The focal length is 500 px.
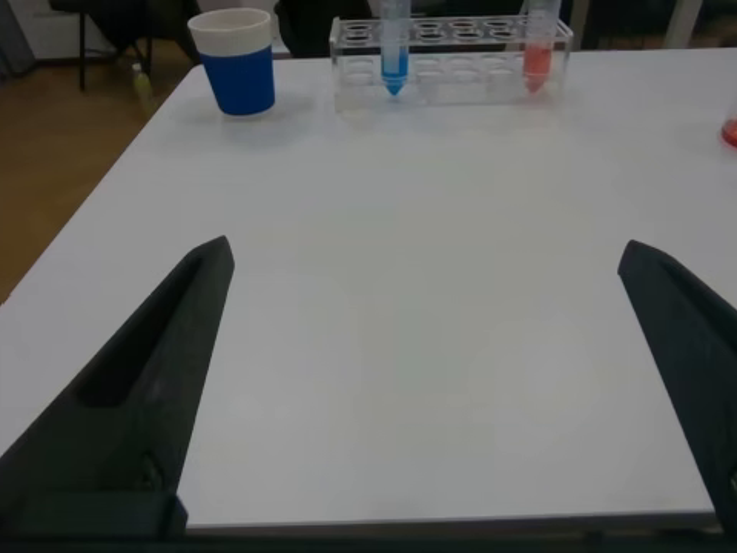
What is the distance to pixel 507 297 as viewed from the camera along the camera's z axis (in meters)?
0.31

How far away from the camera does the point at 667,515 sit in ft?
0.68

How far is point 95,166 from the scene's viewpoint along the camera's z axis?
1.95 metres

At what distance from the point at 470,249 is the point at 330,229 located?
0.10 m

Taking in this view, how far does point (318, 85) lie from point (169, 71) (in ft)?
8.30

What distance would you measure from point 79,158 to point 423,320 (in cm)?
212.5

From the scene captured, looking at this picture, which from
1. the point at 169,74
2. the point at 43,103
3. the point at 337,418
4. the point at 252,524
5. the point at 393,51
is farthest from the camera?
the point at 169,74

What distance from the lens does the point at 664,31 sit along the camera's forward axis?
2919 millimetres

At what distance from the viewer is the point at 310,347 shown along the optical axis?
0.29 meters

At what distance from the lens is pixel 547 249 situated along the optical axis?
0.34 m

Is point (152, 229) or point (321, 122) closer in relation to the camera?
point (152, 229)

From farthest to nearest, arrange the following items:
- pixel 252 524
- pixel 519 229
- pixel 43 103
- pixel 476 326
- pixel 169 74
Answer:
1. pixel 169 74
2. pixel 43 103
3. pixel 519 229
4. pixel 476 326
5. pixel 252 524

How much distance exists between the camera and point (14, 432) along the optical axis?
26.0 cm

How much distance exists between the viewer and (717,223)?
0.36m

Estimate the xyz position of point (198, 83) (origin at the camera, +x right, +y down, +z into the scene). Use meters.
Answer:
(-0.200, -0.229, 0.593)

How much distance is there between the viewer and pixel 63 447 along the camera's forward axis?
0.08 metres

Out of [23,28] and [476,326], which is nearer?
[476,326]

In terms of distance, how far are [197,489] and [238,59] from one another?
1.260ft

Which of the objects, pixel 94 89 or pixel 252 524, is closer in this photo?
pixel 252 524

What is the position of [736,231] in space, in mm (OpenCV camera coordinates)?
(269, -33, 349)

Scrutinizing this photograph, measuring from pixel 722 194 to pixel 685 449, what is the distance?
0.826 ft

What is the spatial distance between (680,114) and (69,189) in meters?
1.95

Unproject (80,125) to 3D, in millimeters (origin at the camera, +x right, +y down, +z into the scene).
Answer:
(-1272, -670, 2229)
